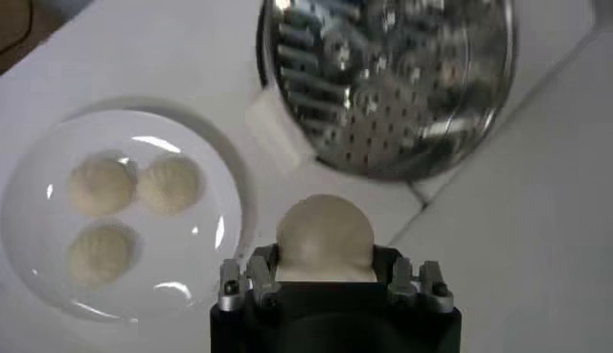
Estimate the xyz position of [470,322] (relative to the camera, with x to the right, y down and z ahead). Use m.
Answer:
(0.203, 0.183, 0.394)

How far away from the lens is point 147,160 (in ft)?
1.539

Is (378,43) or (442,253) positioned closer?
(378,43)

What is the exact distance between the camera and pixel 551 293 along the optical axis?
1.204 ft

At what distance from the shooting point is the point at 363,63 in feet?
1.283

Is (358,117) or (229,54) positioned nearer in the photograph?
(358,117)

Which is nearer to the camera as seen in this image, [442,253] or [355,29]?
[355,29]

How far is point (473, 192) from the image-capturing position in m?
0.585

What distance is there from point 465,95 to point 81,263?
0.598 meters

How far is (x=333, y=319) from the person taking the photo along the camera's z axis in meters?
0.134

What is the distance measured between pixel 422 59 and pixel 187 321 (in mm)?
546

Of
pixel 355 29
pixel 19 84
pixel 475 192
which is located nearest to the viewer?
pixel 355 29

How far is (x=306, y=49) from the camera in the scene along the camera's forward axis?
1.214 feet

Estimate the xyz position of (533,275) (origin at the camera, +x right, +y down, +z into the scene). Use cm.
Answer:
(28.5, 12.4, 39.5)

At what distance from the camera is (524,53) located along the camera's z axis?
2.050ft

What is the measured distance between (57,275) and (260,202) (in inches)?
12.23

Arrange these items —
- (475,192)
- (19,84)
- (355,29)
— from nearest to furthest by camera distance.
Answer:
(355,29)
(19,84)
(475,192)

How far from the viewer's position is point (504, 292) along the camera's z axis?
0.400m

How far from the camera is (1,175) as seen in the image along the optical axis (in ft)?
1.399

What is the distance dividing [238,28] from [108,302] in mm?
471

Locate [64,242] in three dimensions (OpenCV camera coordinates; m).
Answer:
(-0.361, 0.094, 0.457)

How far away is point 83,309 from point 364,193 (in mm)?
488

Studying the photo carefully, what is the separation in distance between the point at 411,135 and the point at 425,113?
36 millimetres
